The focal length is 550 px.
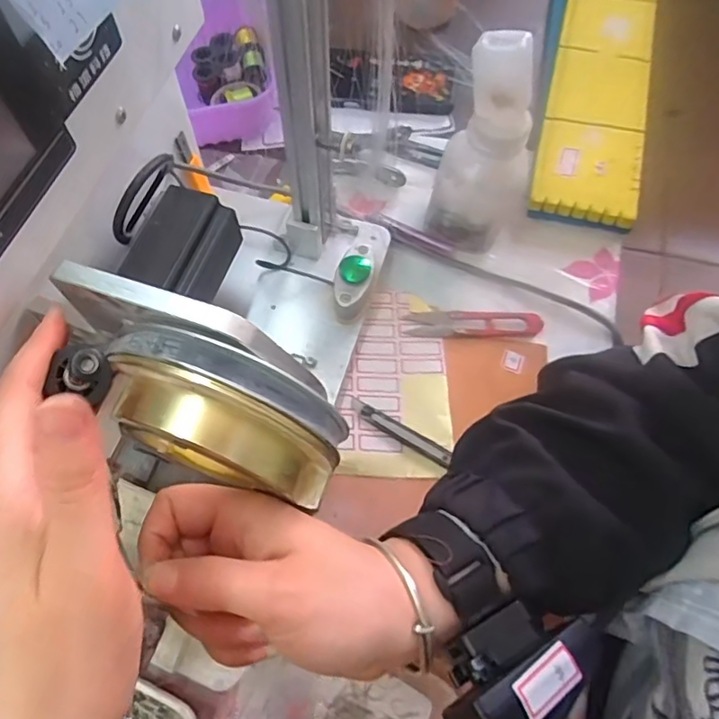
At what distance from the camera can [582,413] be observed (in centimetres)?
30.8

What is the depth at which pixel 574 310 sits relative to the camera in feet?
1.515

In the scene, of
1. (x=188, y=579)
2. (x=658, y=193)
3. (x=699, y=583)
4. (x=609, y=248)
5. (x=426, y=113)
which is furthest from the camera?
(x=658, y=193)

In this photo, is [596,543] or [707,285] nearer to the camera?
[596,543]

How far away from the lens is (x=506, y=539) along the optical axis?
0.276 metres

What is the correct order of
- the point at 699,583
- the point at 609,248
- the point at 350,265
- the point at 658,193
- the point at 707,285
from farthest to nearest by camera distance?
the point at 658,193 > the point at 707,285 > the point at 609,248 > the point at 350,265 > the point at 699,583

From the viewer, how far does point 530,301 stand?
46.8 centimetres

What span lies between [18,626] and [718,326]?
0.320 meters

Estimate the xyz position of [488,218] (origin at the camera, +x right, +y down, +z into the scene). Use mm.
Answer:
(97, -112, 441)

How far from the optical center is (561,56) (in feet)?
1.793

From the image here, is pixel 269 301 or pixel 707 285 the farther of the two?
pixel 707 285

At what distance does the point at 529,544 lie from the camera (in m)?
0.277

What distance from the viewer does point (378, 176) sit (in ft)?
1.656

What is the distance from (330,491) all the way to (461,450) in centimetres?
11.8

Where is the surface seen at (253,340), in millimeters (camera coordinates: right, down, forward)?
(-45, -8, 226)

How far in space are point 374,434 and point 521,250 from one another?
0.203 meters

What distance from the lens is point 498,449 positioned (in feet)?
0.994

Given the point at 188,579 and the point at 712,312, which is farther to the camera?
the point at 712,312

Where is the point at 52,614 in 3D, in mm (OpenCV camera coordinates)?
(-89, 73, 156)

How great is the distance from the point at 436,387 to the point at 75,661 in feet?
1.030

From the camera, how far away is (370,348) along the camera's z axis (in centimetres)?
44.4

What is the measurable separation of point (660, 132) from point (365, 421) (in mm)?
1847

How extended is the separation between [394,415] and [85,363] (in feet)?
0.869
